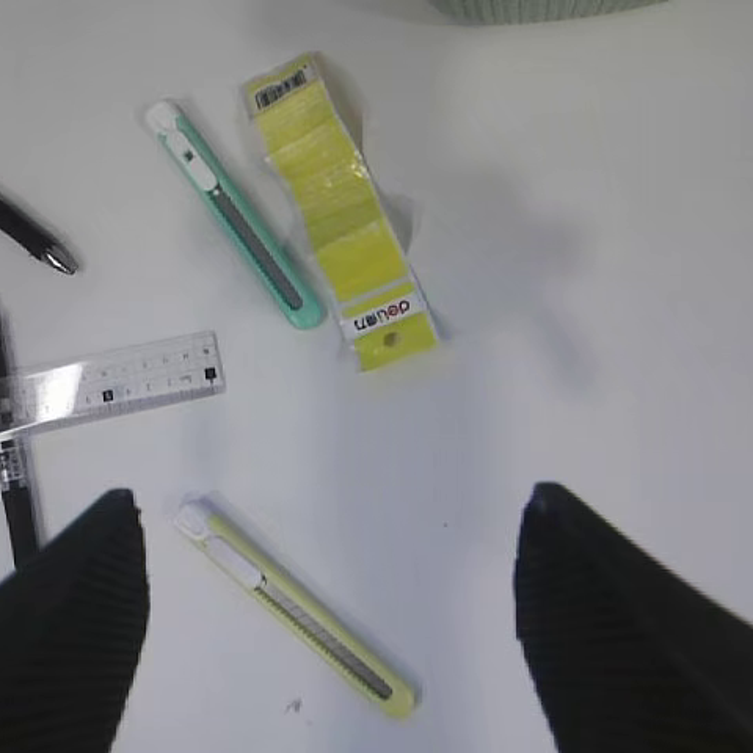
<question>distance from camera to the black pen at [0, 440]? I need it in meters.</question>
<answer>0.370</answer>
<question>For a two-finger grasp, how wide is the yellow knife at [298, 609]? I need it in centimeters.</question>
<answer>1.7</answer>
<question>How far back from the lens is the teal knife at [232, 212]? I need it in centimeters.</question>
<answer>35.0</answer>
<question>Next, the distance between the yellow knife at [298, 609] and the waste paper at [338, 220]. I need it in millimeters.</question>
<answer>169</answer>
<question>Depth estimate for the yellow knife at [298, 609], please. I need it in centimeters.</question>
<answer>33.1</answer>
